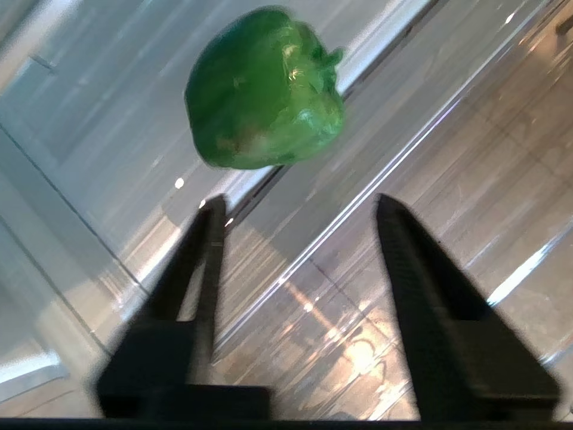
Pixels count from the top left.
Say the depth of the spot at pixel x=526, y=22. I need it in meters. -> 0.241m or so.
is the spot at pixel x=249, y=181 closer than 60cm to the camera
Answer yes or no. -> Yes
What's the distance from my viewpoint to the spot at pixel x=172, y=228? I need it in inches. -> It's roughly 10.5in from the lens.
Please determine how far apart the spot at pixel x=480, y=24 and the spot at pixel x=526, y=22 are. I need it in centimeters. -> roughly 2.6cm
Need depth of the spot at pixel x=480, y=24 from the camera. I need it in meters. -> 0.244m.
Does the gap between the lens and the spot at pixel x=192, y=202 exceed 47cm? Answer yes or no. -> No
